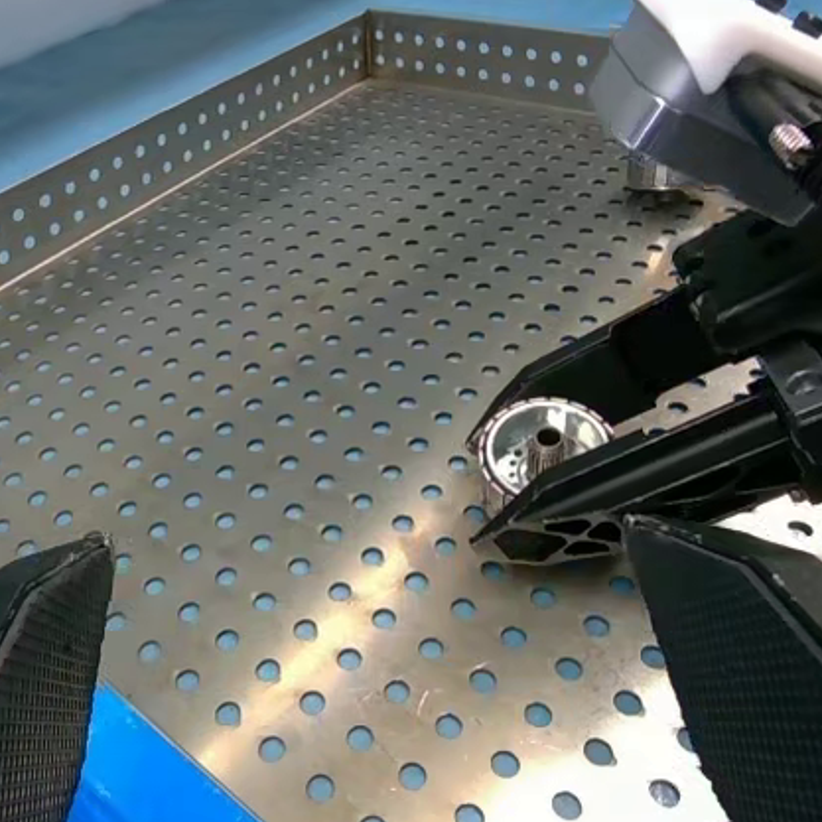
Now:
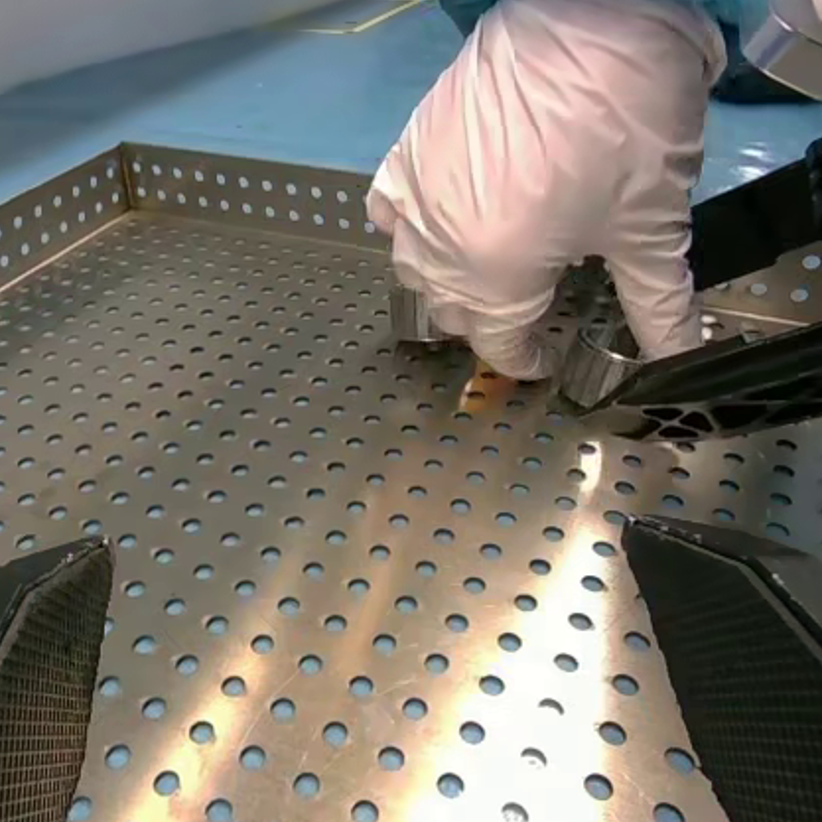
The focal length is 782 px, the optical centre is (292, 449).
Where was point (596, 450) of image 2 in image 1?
hidden
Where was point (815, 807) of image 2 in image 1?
on the gripper
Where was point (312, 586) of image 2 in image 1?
hidden
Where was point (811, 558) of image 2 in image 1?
on the gripper
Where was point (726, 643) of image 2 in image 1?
on the gripper
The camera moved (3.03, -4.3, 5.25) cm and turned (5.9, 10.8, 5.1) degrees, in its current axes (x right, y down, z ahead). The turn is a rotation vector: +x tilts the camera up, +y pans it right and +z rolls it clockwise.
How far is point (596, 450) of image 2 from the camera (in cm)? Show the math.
Match in image 1: hidden, so can't triangulate
Estimated depth ≈ 27.7 cm
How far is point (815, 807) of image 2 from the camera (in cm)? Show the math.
Match in image 1: it moves with the camera, so can't triangulate
Estimated depth ≈ 6.7 cm
